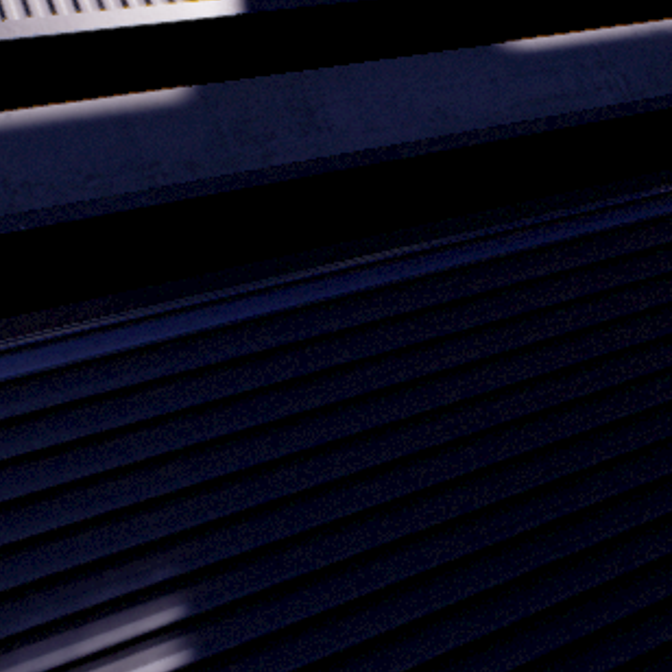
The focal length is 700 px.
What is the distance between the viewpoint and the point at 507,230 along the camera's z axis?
3094mm

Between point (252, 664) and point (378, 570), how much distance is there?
1.65 feet

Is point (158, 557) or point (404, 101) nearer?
point (158, 557)

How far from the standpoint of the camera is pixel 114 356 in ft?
8.29

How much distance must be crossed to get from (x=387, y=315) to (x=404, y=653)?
1.26m

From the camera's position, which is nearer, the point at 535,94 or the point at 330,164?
the point at 330,164

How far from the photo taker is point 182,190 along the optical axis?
2.48 metres

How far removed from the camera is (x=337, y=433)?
2.48m

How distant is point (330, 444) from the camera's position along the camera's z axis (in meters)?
2.45

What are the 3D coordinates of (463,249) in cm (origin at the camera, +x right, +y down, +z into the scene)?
(54, -34, 297)

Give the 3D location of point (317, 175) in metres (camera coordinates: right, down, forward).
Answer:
(-0.05, -0.53, 2.59)

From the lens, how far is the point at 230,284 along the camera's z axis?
283cm

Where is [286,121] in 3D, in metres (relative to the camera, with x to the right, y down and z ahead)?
(-0.16, -0.75, 2.76)

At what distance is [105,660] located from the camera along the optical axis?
6.63ft

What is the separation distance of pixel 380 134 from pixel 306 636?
184 cm

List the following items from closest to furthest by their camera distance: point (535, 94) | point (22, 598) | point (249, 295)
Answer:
point (22, 598) < point (249, 295) < point (535, 94)

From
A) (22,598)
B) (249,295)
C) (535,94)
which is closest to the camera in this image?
(22,598)

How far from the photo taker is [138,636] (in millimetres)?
2064

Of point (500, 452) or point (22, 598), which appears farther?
point (500, 452)

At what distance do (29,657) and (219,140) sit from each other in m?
1.81

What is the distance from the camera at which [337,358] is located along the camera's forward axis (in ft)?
8.61

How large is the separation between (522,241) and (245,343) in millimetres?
1275

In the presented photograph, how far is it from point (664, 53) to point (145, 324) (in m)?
2.55
